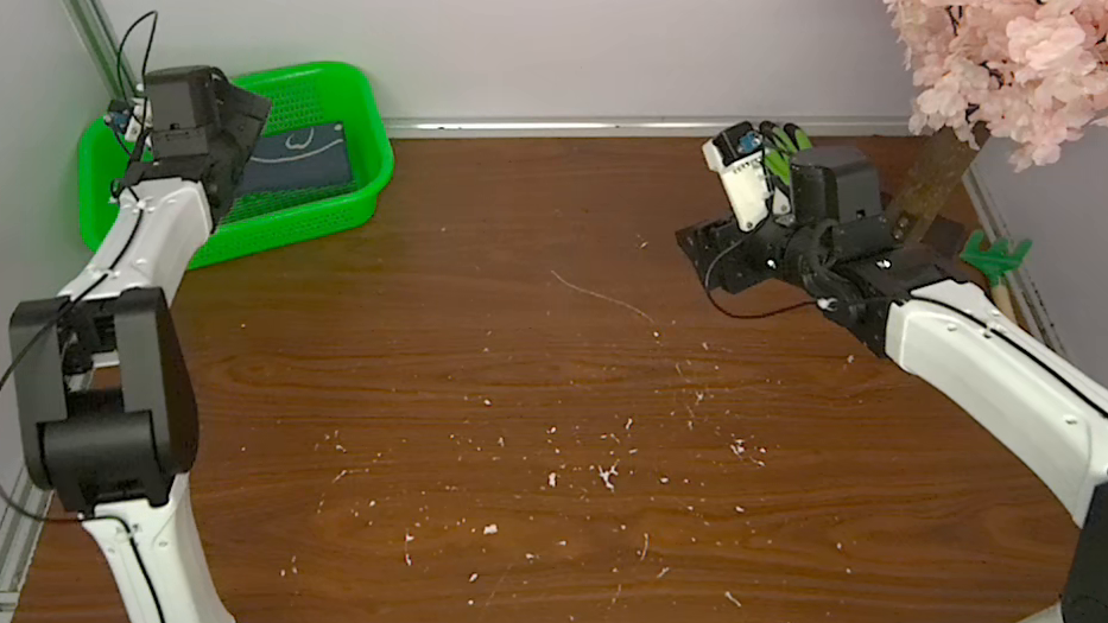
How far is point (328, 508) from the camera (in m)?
0.892
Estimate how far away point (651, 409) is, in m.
0.950
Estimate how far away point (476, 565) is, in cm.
85.1
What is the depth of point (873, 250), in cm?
67.1
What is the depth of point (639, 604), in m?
0.826
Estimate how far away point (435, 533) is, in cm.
87.2
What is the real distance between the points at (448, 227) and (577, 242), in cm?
16.9
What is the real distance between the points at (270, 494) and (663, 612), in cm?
41.8
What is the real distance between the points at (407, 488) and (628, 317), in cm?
32.7
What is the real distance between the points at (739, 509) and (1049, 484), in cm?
41.4
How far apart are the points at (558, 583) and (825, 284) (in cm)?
41.3
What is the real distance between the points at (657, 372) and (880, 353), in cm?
38.7
